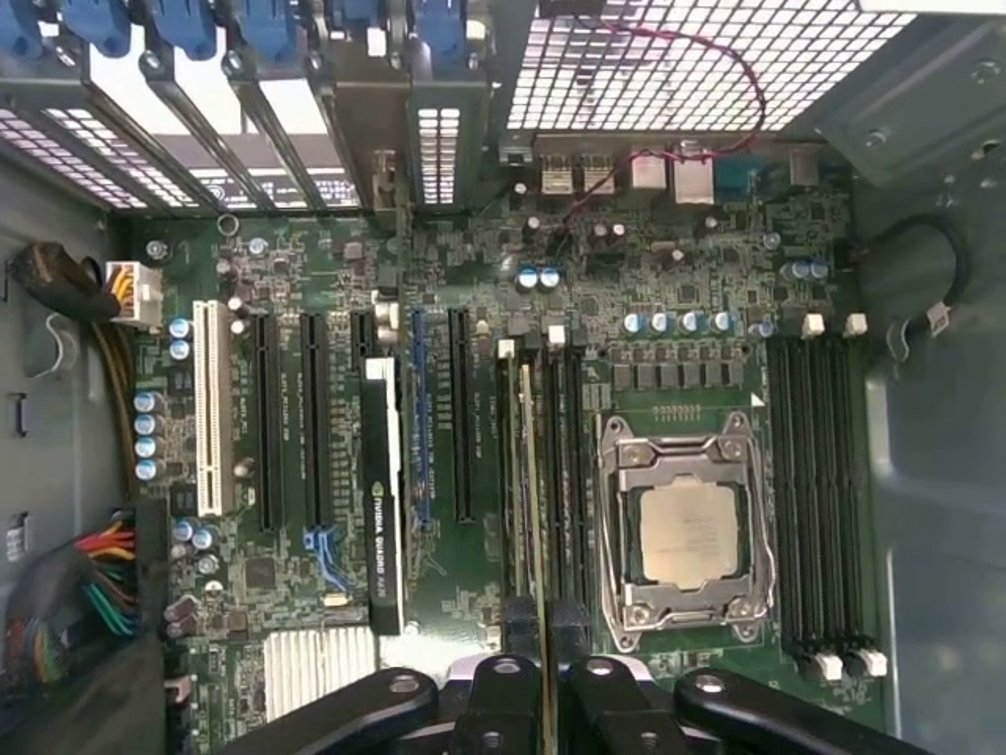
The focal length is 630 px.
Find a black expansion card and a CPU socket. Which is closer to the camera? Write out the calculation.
Black expansion card: pixel (381, 486), depth ≈ 19.7 cm
CPU socket: pixel (686, 527), depth ≈ 26.9 cm
Compare the depths: 19.7 < 26.9
Closer to the camera: black expansion card
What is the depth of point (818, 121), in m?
0.238
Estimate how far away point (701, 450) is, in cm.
27.4
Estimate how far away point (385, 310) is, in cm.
20.7
